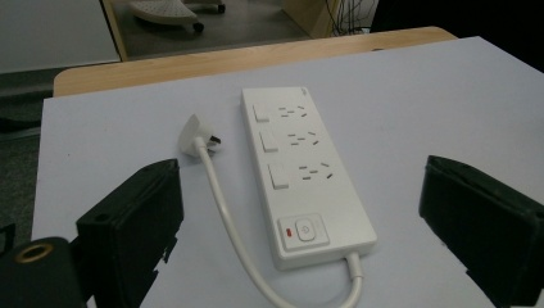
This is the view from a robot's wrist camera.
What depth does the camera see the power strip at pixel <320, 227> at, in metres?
0.23 m
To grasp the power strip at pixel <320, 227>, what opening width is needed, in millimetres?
86 mm
